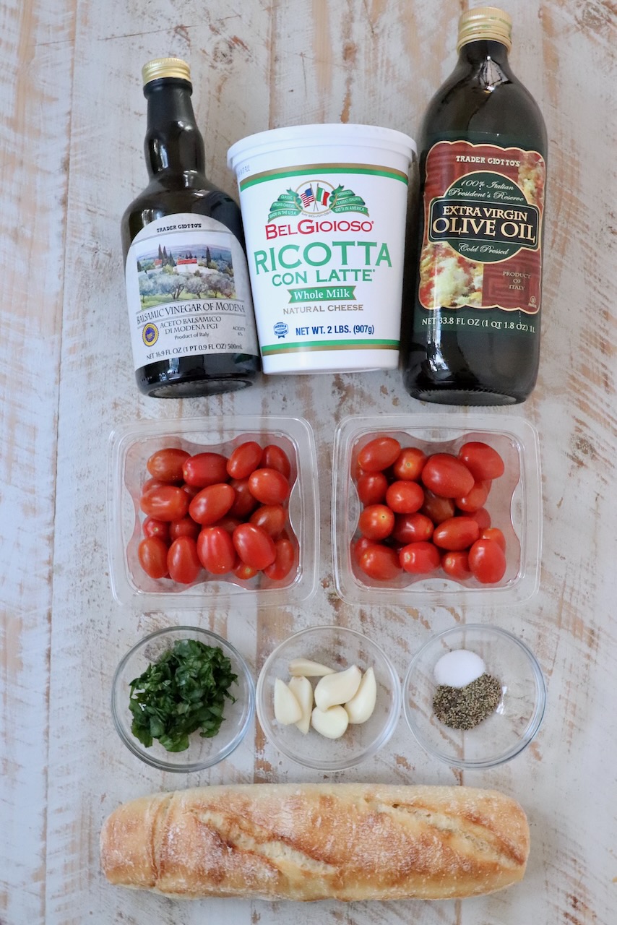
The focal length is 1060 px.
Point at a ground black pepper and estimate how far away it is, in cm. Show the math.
Pixel: (467, 702)
Edges: (435, 714), (501, 689)
Span in pixels = √((501 - 435)² + (714 - 689)²) = 71 px
True span ≈ 4.7 cm
Depth = focal length × true span / span in pixels = 1060 × 4.7 / 71 = 70.2 cm
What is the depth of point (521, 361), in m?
0.66
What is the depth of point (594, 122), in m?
0.72
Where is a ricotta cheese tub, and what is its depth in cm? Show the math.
Pixel: (326, 244)
Edges: (320, 126), (331, 372)
Span in pixels = √((331 - 320)² + (372 - 126)²) = 246 px
True span ≈ 15.1 cm
Depth = focal length × true span / span in pixels = 1060 × 15.1 / 246 = 65.1 cm
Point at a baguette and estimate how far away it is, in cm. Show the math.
Pixel: (319, 842)
Edges: (101, 842), (527, 842)
Span in pixels = 527 - 101 = 426 px
True span ≈ 27.1 cm
Depth = focal length × true span / span in pixels = 1060 × 27.1 / 426 = 67.4 cm
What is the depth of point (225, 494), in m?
0.68
